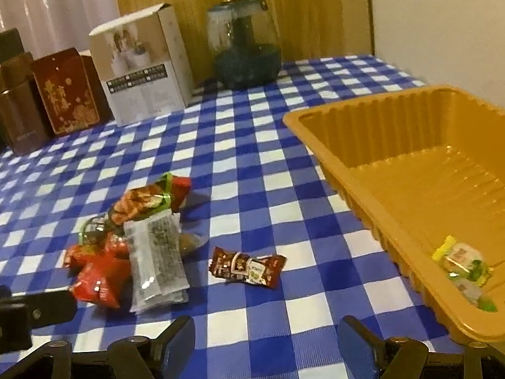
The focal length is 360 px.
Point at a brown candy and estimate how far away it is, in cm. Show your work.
Location: (227, 264)
Endpoints: (211, 259), (280, 272)
Apparent size = √((280 − 211)² + (272 − 259)²) = 70 px
True size ≈ 5.1 cm
Depth = focal length × true size / apparent size = 360 × 5.1 / 70 = 26.2 cm
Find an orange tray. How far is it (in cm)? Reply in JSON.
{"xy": [428, 164], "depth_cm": 34.1}
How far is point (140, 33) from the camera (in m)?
0.487
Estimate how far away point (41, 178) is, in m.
0.486
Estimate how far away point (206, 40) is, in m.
0.636
